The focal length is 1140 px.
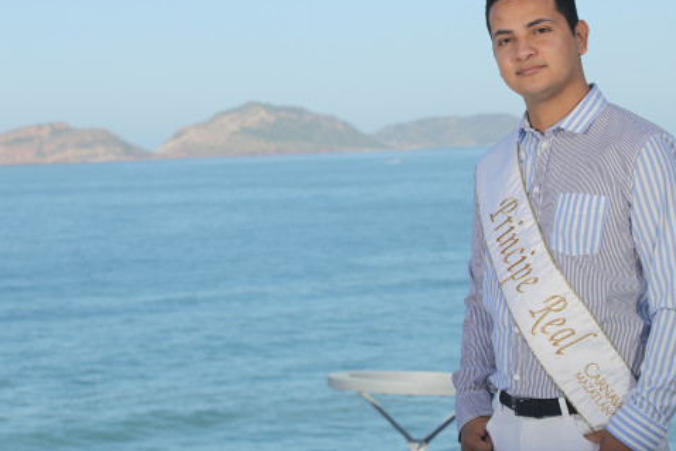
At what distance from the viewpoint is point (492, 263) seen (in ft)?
8.20

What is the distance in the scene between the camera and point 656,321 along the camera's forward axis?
2138mm

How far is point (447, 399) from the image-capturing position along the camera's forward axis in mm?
22181

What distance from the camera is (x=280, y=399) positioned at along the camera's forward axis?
23.2 metres

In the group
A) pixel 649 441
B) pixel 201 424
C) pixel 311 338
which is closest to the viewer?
pixel 649 441

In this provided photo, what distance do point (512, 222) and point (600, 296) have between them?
270 mm

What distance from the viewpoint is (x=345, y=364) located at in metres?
27.0

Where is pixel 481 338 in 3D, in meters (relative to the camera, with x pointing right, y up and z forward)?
(0.33, -0.26, 2.62)

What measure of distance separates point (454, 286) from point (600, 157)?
117ft

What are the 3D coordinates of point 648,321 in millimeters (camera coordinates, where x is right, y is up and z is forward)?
(626, -194, 2286)

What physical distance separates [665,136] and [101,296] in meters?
40.4

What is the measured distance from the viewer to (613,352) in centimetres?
226

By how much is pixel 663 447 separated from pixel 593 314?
0.29 m

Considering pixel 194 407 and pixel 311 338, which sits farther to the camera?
pixel 311 338

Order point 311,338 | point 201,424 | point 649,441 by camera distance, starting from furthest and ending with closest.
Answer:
point 311,338
point 201,424
point 649,441

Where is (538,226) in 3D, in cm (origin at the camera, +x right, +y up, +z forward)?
(42, 0, 239)

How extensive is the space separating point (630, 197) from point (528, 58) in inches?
15.0

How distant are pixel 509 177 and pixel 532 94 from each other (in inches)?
8.1

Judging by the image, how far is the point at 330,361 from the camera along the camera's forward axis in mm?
27336

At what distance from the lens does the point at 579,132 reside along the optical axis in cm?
233

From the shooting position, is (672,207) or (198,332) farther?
(198,332)

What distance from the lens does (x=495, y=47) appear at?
2.47 meters

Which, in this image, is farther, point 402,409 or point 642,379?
point 402,409
